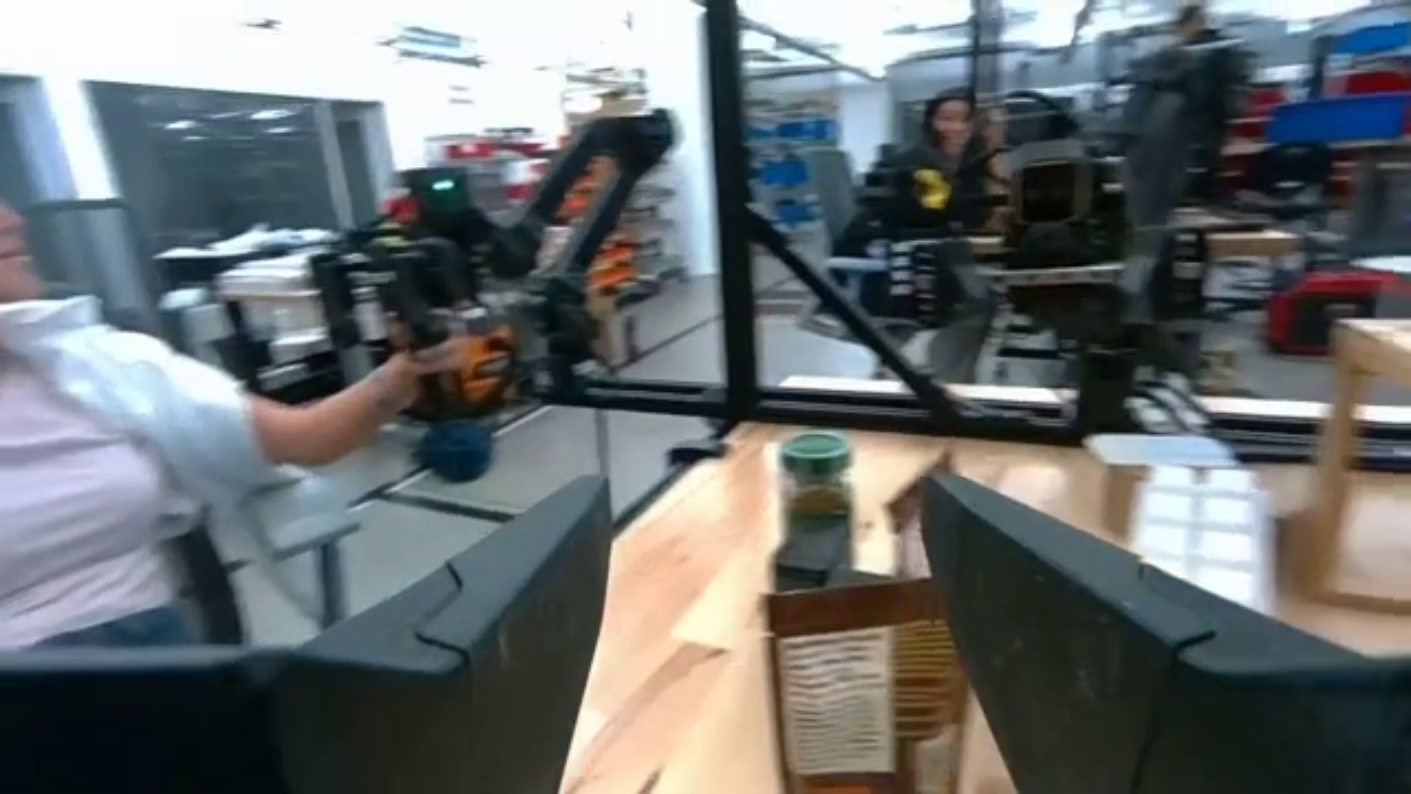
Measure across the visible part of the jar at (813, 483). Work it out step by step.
Real size ≈ 4.1 cm
Endpoints: (781, 483), (849, 483)
Size in the image = 849 - 781 = 68 px
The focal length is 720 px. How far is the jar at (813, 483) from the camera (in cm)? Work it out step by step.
Distance = focal length × real size / size in the image = 720 × 4.1 / 68 = 43.4 cm
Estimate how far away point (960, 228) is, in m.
0.474
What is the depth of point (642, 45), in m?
4.551
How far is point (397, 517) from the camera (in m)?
2.381
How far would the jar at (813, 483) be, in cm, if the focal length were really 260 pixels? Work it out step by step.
Distance = focal length × real size / size in the image = 260 × 4.1 / 68 = 15.7 cm
